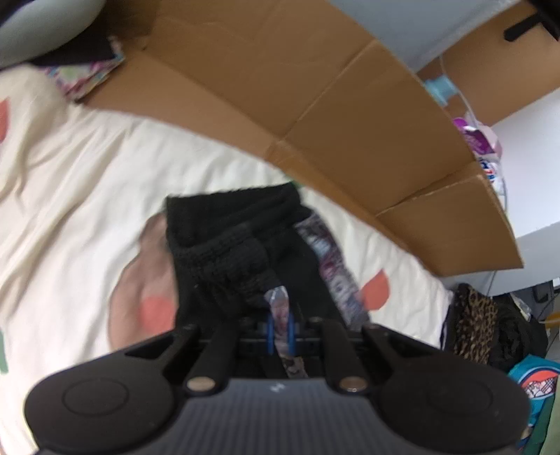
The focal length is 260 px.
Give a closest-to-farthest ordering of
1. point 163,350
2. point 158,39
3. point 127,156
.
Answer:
point 163,350 < point 127,156 < point 158,39

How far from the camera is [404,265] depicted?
431 mm

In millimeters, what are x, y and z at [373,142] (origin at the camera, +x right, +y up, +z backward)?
(143, 156, -350)

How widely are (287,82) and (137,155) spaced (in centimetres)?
22.2

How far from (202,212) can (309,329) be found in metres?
0.18

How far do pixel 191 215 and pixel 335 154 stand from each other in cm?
25.7

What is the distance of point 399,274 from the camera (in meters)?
0.42

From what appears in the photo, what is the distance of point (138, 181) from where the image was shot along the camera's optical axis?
0.810ft

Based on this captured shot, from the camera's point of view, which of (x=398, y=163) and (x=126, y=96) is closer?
(x=126, y=96)

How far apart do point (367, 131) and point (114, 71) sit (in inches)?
15.61

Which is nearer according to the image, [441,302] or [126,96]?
[126,96]

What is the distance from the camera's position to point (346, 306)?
313 millimetres

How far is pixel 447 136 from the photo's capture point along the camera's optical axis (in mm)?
281

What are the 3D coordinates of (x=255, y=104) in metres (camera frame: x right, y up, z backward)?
(-0.037, 0.220, -0.361)

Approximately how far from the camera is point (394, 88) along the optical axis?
0.27 meters

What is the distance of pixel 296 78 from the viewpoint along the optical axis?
0.30 metres

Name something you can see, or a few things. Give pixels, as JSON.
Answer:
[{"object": "bunched black waistband", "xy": [224, 245]}]

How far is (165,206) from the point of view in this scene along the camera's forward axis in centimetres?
23.3
